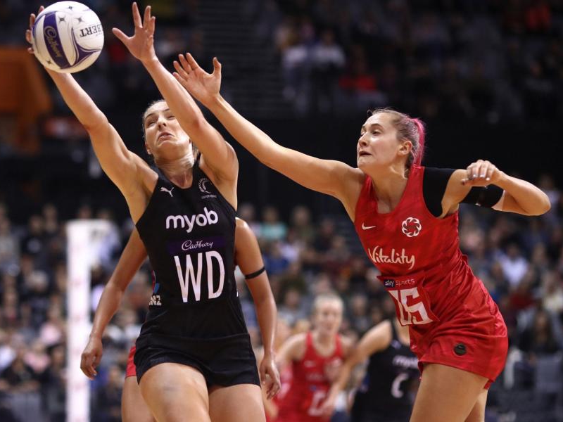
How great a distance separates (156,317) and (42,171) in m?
11.9

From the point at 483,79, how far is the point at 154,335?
52.5 ft

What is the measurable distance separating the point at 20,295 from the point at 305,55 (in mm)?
8160

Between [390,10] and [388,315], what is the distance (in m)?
10.9

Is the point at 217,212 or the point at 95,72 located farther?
the point at 95,72

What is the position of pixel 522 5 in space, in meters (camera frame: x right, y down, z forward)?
(5.64, -4.81, 22.93)

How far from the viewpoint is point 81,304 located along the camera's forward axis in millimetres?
9521

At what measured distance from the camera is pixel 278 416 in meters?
8.91

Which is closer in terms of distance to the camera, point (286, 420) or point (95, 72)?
point (286, 420)

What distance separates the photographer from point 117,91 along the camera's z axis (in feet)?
57.2

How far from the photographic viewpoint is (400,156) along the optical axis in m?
5.32

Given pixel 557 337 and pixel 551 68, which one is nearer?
pixel 557 337

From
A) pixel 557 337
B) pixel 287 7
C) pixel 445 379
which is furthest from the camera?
pixel 287 7

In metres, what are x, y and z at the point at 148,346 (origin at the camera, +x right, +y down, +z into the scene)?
(-0.70, 0.72, 5.13)

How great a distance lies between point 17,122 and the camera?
19.8 metres

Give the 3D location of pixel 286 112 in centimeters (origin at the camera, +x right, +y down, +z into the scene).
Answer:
(10, -192, 1890)

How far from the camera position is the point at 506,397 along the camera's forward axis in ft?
42.1

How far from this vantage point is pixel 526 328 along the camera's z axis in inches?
563

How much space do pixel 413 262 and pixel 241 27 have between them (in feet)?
52.1

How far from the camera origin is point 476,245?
16.3 meters

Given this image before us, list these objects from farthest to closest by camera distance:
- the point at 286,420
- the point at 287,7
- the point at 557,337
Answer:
the point at 287,7 > the point at 557,337 > the point at 286,420

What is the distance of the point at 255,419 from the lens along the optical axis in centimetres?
497

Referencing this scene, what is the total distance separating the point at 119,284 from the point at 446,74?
50.5ft
